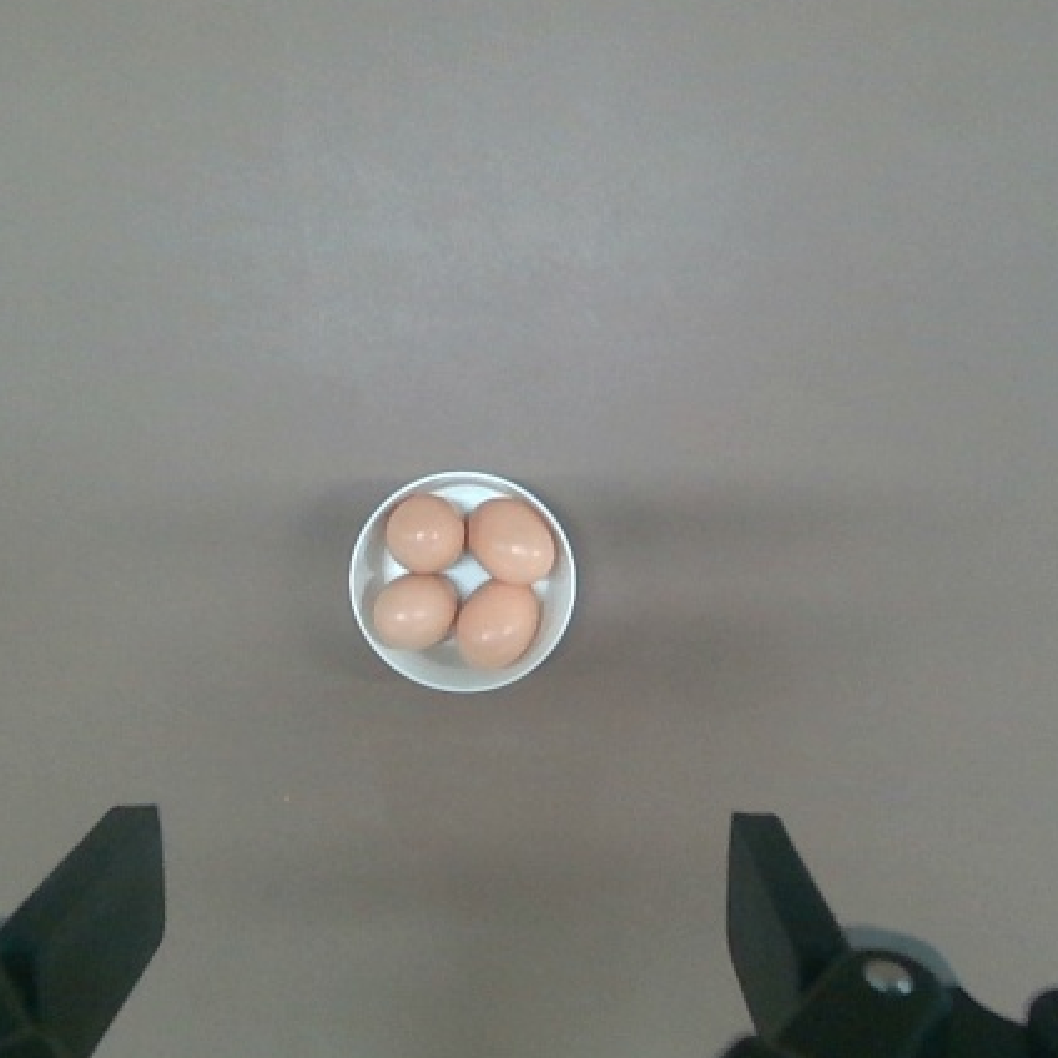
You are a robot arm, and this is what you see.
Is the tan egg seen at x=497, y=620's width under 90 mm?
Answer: yes
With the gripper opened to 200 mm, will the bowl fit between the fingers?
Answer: yes
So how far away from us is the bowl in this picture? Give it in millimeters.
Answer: It's roughly 521 mm from the lens.
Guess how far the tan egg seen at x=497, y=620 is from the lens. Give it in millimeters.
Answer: Estimated at 511 mm.
